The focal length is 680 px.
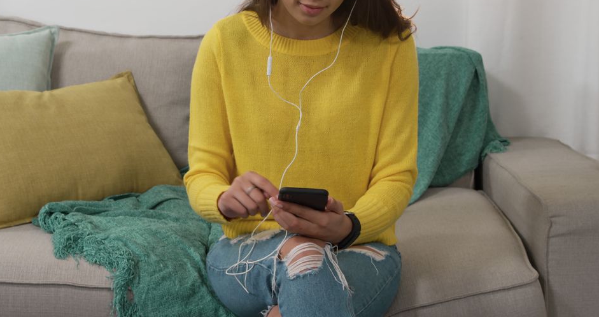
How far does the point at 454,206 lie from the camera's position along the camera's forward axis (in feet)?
6.07

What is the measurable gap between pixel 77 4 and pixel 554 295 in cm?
179

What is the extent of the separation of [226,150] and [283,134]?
13 centimetres

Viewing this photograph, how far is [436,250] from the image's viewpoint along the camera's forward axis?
153cm

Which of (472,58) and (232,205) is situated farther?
(472,58)

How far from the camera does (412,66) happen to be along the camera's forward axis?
1.43 m

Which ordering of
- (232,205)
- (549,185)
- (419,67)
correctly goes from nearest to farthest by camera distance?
1. (232,205)
2. (549,185)
3. (419,67)

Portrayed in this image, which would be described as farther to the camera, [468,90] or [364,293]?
[468,90]

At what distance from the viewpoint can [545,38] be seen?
87.8 inches

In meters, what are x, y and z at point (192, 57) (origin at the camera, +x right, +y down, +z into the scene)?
(-0.33, -0.31, 2.08)

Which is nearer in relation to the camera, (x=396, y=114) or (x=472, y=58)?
(x=396, y=114)

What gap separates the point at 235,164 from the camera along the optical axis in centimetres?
146

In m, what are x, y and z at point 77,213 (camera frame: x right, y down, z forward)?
(-0.53, 0.13, 1.60)

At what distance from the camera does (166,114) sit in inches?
80.7

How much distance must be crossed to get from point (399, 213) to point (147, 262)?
1.72ft

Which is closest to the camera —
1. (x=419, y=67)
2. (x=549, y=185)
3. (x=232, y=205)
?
(x=232, y=205)

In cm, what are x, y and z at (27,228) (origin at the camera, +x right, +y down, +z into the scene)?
(-66, 17, 163)

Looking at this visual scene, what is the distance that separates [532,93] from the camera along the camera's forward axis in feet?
7.44

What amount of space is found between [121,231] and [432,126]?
3.15ft

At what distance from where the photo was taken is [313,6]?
1.30 meters

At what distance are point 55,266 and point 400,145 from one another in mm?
764

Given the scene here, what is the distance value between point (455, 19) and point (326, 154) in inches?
45.7

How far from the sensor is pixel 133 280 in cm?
137
